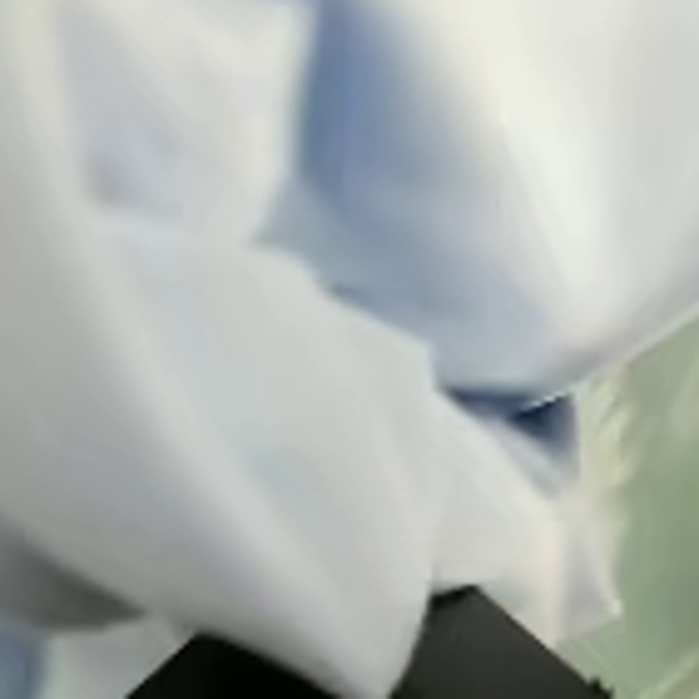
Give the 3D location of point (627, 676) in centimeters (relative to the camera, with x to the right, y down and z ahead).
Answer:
(12.6, 14.9, 53.4)

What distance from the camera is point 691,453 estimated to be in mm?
569

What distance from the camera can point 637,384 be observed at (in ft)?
1.753

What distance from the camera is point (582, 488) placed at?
0.510m

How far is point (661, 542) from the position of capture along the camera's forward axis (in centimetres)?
55.2

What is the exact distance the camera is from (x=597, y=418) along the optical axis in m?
0.516

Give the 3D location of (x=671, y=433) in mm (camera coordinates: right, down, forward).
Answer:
(151, 40, 555)

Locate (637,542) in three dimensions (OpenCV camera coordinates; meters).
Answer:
(0.131, 0.088, 0.539)

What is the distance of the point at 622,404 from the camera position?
527mm

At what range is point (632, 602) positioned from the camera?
1.758ft

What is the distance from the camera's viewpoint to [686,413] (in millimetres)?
563

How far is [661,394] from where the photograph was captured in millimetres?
547
